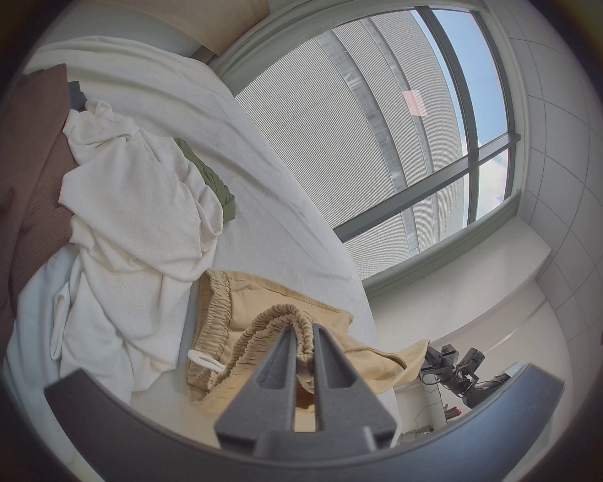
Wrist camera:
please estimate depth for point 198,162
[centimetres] Roughly 22.9 cm.
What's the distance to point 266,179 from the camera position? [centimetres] It's about 52.6 cm away.
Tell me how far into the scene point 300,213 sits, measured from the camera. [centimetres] The depth is 68.3 cm.
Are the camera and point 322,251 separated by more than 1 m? No.
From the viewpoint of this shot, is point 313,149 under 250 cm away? Yes.
